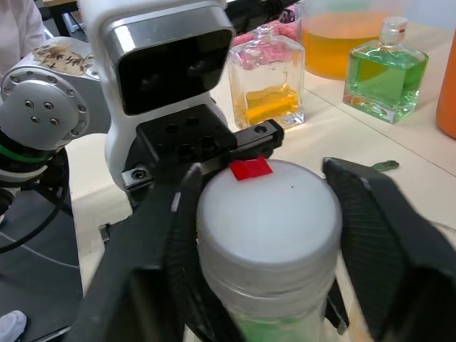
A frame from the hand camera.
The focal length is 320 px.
What is the distance between the camera and the white cap near 270,228? (Unit: centimetres) No need to be exact.
=> 8 centimeters
In the real world, how wide is the green square bottle? (Unit: centimetres) No need to be exact.
=> 10 centimeters
Quick one: is the white cap near 270,228 under 1.7 centimeters wide?
=> no
What distance is the green square bottle from the camera at? (Unit: centimetres) No need to be exact.
=> 41 centimeters
